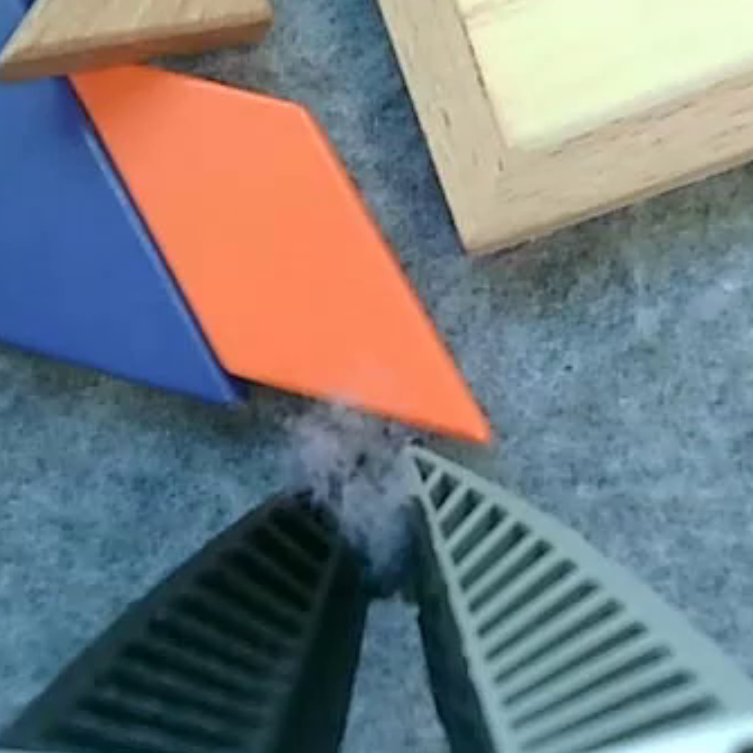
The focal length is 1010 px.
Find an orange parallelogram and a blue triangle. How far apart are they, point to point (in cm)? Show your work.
Orange parallelogram: pixel (286, 270), depth: about 12.6 cm
Blue triangle: pixel (32, 257), depth: about 12.9 cm
Difference across the image: about 3.2 cm
Depth difference = 12.9 - 12.6 = 0.3 cm
Distance = sqrt(difference across the image^2 + depth difference^2) = sqrt(3.2^2 + 0.3^2) = 3.2 cm
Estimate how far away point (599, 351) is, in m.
0.132
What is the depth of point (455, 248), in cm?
13.4
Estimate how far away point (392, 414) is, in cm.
12.5
